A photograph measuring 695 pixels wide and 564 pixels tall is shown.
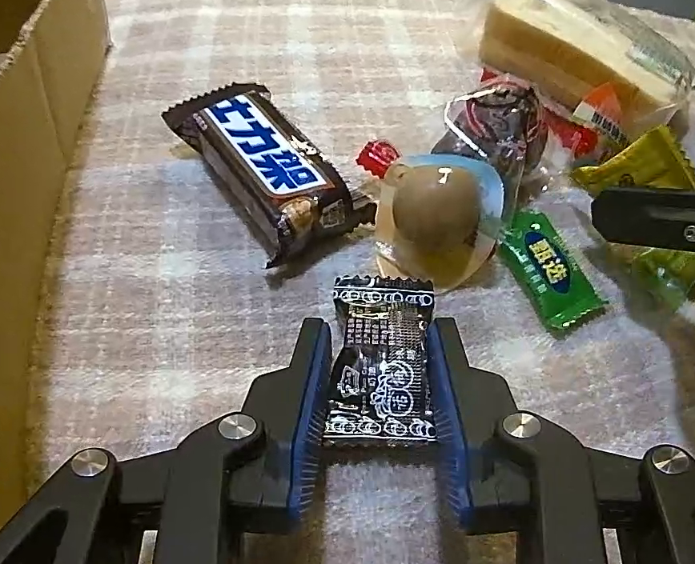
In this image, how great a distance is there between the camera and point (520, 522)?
70mm

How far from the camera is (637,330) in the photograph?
0.467 feet

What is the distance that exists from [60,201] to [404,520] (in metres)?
0.148

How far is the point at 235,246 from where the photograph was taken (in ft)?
0.491

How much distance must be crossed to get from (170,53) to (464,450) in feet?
0.674

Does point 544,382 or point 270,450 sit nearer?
point 270,450

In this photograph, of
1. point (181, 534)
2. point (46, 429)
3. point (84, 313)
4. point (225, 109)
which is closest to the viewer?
point (181, 534)

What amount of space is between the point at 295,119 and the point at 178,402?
0.115 m

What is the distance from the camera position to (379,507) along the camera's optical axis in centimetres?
11.1

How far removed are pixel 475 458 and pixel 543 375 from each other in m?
0.065

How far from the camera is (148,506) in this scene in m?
0.072

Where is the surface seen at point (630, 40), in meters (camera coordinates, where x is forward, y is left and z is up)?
(0.192, -0.139, 0.115)

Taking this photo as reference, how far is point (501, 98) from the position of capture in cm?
14.9

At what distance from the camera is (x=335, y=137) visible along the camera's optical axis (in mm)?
179

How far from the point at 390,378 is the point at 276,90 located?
12.9cm

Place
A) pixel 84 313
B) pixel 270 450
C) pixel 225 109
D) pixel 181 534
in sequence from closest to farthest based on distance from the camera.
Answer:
1. pixel 181 534
2. pixel 270 450
3. pixel 84 313
4. pixel 225 109

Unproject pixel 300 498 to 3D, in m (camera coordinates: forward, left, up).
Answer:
(0.074, 0.008, -0.035)

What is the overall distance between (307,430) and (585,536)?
51 millimetres

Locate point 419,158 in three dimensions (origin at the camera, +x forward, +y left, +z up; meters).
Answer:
(0.141, -0.021, 0.036)

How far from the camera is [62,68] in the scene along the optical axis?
0.137m

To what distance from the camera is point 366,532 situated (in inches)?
4.24

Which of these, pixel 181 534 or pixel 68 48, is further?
pixel 68 48

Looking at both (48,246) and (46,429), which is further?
(48,246)
